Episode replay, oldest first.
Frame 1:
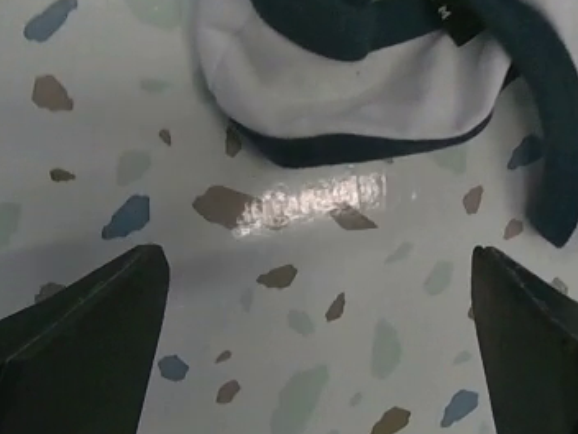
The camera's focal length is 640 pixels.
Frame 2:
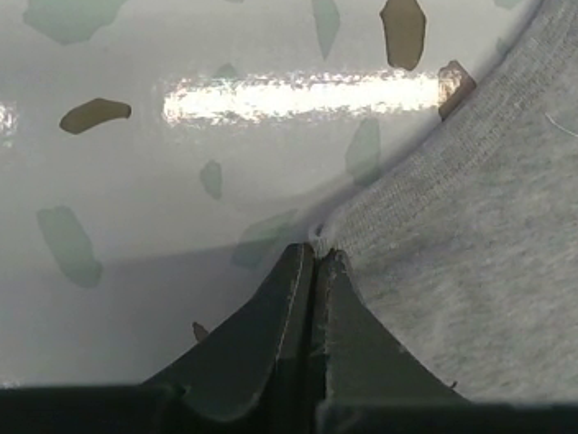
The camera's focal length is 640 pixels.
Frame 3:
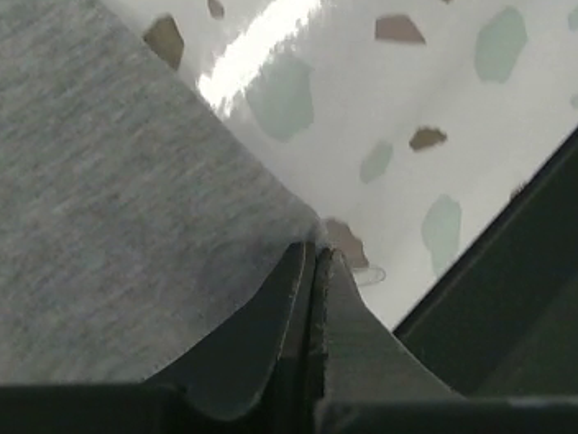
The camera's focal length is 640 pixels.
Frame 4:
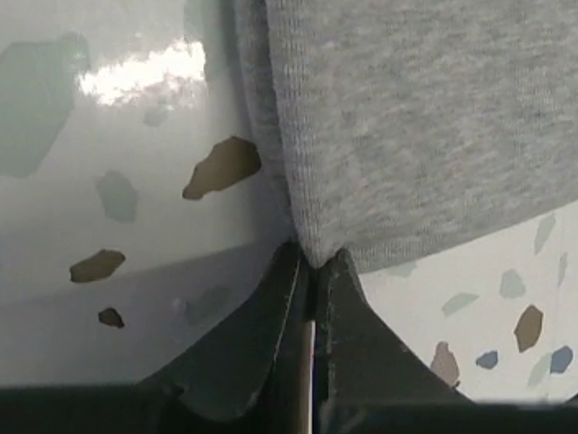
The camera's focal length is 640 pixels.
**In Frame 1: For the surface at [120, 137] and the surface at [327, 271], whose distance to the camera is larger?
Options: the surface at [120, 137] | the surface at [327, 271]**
the surface at [327, 271]

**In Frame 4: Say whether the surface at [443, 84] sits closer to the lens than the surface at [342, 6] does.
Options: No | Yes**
No

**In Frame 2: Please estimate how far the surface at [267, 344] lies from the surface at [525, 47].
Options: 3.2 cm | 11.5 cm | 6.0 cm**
11.5 cm

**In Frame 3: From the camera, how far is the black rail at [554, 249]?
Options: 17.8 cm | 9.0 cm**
17.8 cm

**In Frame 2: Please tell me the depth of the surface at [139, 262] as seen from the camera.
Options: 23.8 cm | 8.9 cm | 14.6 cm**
14.6 cm

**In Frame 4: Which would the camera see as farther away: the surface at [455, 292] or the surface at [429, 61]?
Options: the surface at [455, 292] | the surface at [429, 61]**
the surface at [455, 292]

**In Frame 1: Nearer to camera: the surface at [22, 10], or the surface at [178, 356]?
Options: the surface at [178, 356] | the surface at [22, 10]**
the surface at [22, 10]

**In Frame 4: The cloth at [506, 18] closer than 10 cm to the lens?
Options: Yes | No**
No

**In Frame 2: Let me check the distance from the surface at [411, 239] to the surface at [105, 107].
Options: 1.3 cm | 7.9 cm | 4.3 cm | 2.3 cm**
7.9 cm

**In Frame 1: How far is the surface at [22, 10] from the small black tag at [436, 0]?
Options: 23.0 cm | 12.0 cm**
12.0 cm

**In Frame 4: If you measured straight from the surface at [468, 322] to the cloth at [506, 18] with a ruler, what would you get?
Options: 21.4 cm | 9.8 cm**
9.8 cm

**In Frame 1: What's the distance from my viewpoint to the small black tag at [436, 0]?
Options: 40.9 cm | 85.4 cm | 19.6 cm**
19.6 cm

